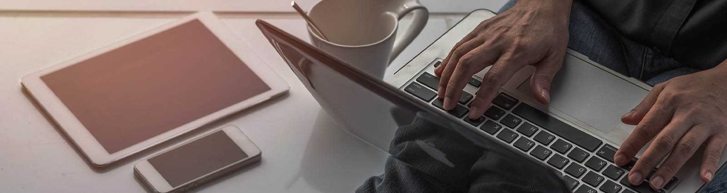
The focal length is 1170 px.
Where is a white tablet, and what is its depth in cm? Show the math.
Pixel: (153, 86)
Edges: (47, 110), (262, 62)
Span in pixels = sqrt((262 - 47)**2 + (110 - 62)**2) = 220 px
Real span ~ 23.9 cm
Distance = focal length * real span / span in pixels = 1170 * 23.9 / 220 = 127.1 cm
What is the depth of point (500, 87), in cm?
124.7
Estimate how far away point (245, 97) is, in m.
1.258
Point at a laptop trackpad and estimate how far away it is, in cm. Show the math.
Pixel: (590, 93)
Edges: (525, 81), (635, 105)
Span in pixels = sqrt((635 - 525)**2 + (105 - 81)**2) = 113 px
Real span ~ 12.1 cm
Distance = focal length * real span / span in pixels = 1170 * 12.1 / 113 = 125.3 cm
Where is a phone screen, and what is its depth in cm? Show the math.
Pixel: (197, 158)
Edges: (157, 170), (238, 145)
Span in pixels = sqrt((238 - 157)**2 + (170 - 145)**2) = 85 px
Real span ~ 8.5 cm
Distance = focal length * real span / span in pixels = 1170 * 8.5 / 85 = 117.0 cm
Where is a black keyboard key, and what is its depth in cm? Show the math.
Pixel: (558, 127)
Edges: (515, 107), (600, 145)
Span in pixels = sqrt((600 - 515)**2 + (145 - 107)**2) = 93 px
Real span ~ 9.5 cm
Distance = focal length * real span / span in pixels = 1170 * 9.5 / 93 = 119.5 cm
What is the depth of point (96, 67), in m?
1.288
